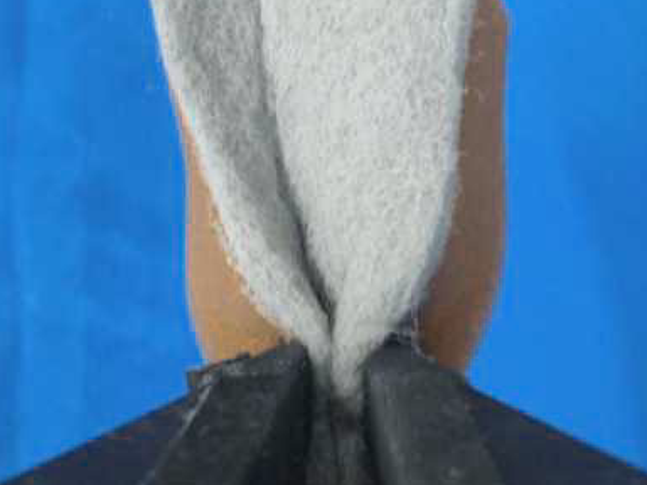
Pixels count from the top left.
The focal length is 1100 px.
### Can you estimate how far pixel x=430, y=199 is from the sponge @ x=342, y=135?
I'd say 1.7 centimetres.

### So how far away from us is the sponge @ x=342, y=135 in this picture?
It's about 16.2 centimetres away.

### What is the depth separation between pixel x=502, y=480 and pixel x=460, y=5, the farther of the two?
7.4 centimetres more distance.

